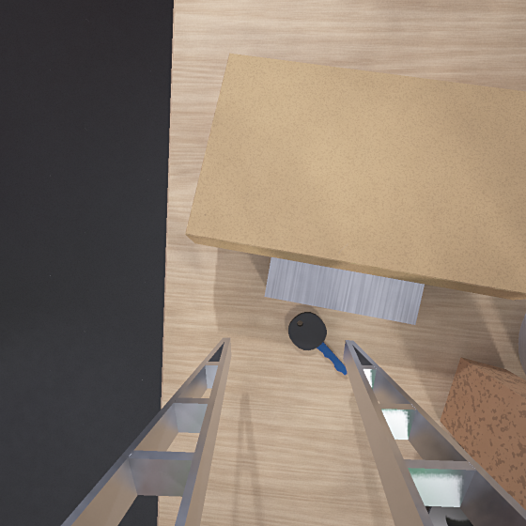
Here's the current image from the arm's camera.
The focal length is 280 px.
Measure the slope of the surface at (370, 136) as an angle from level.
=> 15 deg
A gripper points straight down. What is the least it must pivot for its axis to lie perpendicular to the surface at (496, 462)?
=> 90 deg
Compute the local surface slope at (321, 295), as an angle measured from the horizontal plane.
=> 0 deg
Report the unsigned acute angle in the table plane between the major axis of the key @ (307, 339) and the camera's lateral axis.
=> 48 deg
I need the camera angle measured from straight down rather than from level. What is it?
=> 6 deg
